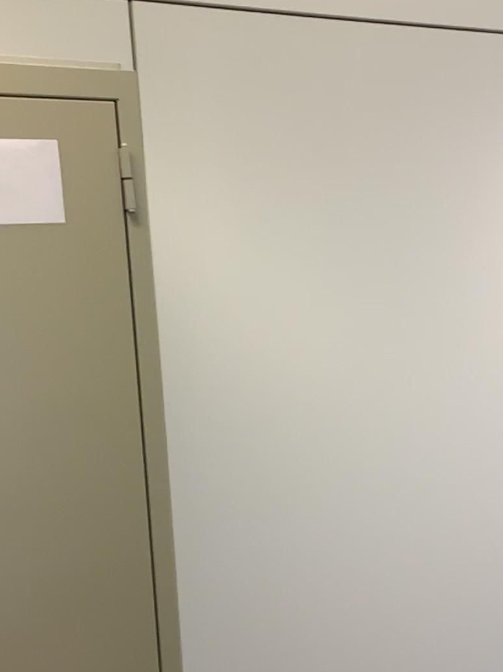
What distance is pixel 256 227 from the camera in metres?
2.08

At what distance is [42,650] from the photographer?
4.37 ft

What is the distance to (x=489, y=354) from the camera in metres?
2.42

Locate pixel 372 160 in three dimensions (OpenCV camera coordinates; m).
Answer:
(0.26, -0.38, 2.23)

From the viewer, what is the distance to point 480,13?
2382 millimetres

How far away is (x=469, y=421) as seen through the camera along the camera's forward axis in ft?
7.84

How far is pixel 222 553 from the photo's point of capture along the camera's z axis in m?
2.05

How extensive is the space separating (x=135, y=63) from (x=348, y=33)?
0.51 meters

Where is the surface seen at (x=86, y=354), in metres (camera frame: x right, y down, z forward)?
(-0.22, 0.02, 1.36)

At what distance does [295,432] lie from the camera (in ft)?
7.01

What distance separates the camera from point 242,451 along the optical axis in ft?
6.79

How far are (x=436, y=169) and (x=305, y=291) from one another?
1.49 ft

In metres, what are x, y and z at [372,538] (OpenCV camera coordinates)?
(0.27, 0.44, 2.25)

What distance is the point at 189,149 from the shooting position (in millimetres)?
1997

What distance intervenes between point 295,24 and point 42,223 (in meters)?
1.00
